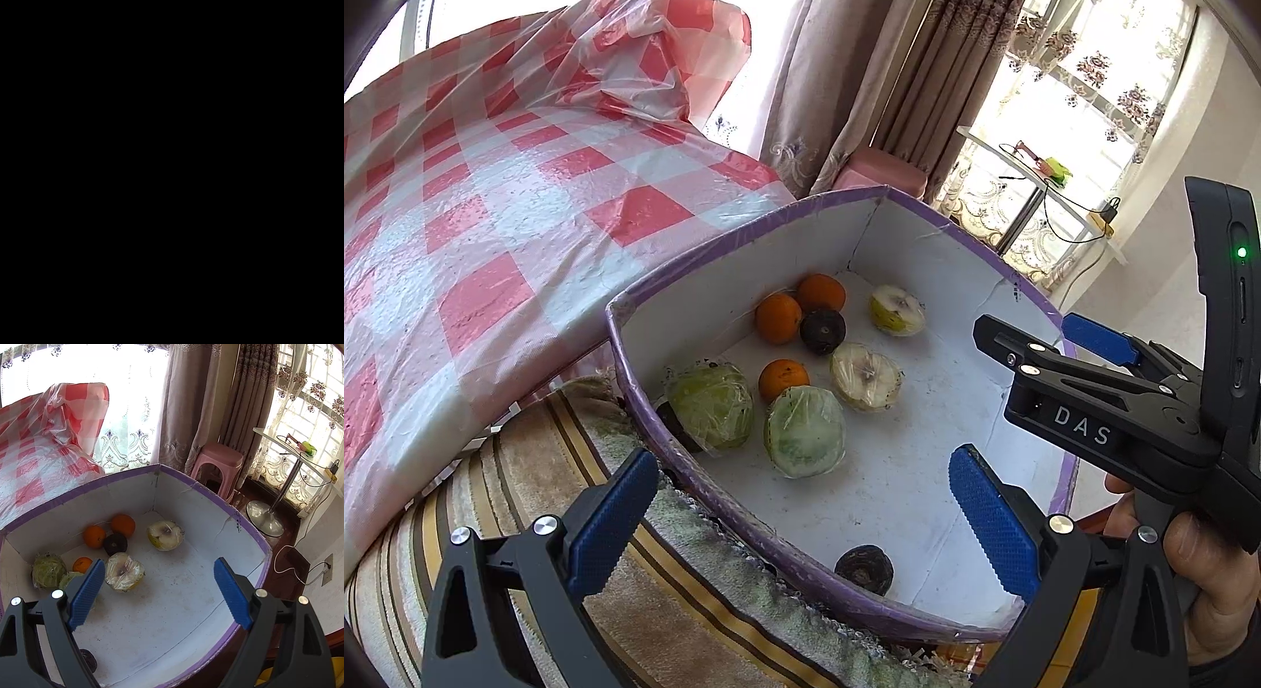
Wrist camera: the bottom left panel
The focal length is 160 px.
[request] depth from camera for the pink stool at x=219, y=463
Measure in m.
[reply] 0.963 metres
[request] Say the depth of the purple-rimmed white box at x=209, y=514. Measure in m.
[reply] 0.263 metres
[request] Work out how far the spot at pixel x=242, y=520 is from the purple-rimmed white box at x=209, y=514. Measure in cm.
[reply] 5.8 centimetres
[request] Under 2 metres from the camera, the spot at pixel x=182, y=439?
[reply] yes
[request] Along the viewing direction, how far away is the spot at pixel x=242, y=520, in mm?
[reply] 223 millimetres
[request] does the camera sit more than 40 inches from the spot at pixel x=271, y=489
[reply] yes
